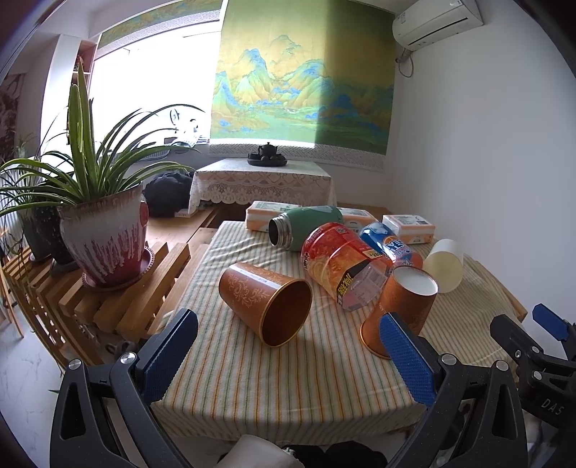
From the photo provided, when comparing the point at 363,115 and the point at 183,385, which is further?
the point at 363,115

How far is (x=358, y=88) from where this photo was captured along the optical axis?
4.546ft

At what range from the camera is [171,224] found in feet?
3.816

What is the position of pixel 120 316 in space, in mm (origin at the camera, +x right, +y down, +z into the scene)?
(-240, 102, 236)

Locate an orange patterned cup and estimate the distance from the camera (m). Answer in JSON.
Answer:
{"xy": [266, 301], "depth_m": 0.182}

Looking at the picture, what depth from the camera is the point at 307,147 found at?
1630 mm

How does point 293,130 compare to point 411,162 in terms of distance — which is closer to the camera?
point 411,162

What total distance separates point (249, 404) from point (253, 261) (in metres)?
0.232

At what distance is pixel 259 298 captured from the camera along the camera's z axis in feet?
0.619

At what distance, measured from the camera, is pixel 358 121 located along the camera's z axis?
4.993 feet

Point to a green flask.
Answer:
(306, 229)

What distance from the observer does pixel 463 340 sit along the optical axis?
0.211 metres

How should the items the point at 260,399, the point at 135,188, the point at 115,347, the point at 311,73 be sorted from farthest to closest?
the point at 311,73
the point at 135,188
the point at 115,347
the point at 260,399

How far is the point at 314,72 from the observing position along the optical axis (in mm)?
1330

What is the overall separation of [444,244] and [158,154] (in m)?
2.018

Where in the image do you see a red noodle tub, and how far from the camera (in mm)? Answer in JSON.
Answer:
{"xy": [342, 259], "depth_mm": 247}

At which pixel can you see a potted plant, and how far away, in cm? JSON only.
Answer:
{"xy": [104, 234], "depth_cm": 21.4}

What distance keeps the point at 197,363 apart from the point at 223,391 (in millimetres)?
40

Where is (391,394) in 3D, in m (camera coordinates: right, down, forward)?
(0.098, 0.143, 0.159)

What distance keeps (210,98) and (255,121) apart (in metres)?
0.438

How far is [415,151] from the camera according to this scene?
133.7 centimetres
